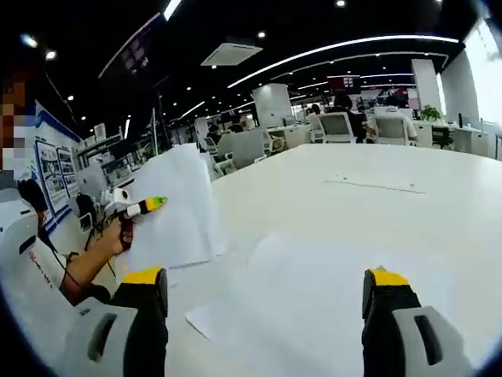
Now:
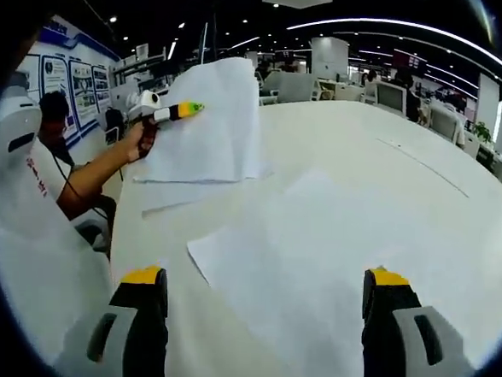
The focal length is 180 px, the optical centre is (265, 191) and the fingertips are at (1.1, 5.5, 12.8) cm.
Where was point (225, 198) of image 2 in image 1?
[204, 276]
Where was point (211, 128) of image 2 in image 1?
[177, 217]
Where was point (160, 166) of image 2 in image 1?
[142, 256]
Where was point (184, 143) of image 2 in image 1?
[158, 233]
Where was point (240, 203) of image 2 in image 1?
[216, 278]
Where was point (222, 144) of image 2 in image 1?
[189, 229]
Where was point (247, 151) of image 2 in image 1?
[211, 233]
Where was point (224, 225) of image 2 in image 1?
[208, 299]
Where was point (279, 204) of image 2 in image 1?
[248, 272]
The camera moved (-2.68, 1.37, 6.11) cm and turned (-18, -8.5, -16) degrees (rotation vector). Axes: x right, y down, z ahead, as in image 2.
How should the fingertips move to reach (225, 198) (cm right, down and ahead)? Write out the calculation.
Match in image 1: (204, 276)
Lens distortion: too large to triangulate
Depth ≈ 21.7 cm
Right of the camera = (x − centre x) × depth ÷ focal length = (225 − 265) × 21.7 ÷ 180 = -4.8 cm
Down from the camera = (y − centre y) × depth ÷ focal length = (198 − 191) × 21.7 ÷ 180 = 0.8 cm
From the fingertips = (right, down, depth) − fingertips = (-4.8, 0.8, 21.7) − (1.1, 5.5, 12.8) = (-5.9, -4.7, 8.9) cm
Is that point where the fingertips would close? no
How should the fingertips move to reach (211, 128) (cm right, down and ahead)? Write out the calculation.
Match in image 1: (177, 217)
Lens distortion: too large to triangulate
Depth ≈ 27.4 cm
Right of the camera ≈ -8.8 cm
Down from the camera ≈ -10.3 cm
From the fingertips = (right, down, depth) − fingertips = (-8.8, -10.3, 27.4) − (1.1, 5.5, 12.8) = (-9.9, -15.8, 14.6) cm
Is that point where the fingertips would close? no
